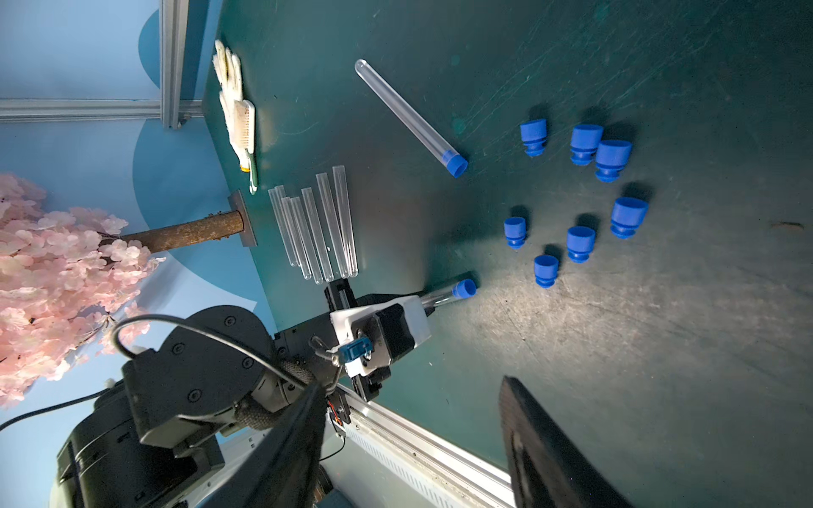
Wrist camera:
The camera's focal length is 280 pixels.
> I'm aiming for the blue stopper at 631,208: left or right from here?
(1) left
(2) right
2
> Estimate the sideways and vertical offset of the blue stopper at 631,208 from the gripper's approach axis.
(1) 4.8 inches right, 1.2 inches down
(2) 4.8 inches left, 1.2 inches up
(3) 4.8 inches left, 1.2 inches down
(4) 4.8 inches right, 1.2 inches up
4
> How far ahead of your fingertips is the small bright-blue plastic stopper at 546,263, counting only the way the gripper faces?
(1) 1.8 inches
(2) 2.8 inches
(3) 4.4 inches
3
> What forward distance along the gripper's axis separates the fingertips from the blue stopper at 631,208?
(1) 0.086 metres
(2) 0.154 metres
1
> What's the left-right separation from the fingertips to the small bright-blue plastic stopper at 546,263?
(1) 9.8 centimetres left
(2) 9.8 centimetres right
2
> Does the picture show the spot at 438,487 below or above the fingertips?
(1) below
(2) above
1
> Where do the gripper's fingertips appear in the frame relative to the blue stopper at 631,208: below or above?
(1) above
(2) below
2
